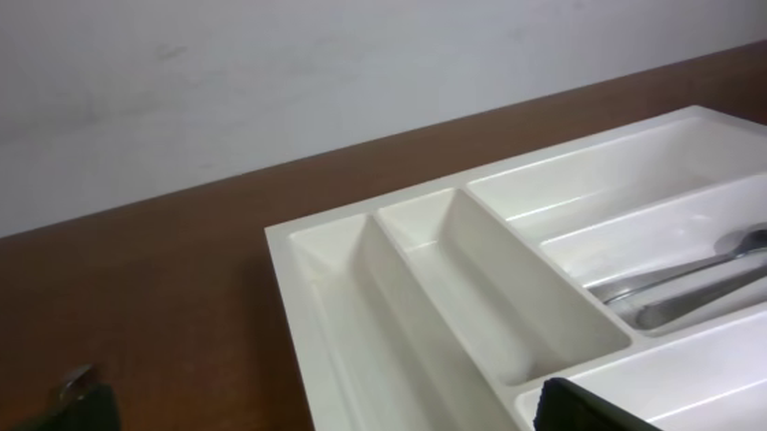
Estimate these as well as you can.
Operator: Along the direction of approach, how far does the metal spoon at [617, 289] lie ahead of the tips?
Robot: 201 mm
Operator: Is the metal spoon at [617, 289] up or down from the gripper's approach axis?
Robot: down
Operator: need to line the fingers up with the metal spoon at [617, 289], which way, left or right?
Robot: right
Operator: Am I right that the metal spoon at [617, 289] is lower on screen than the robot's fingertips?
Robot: no
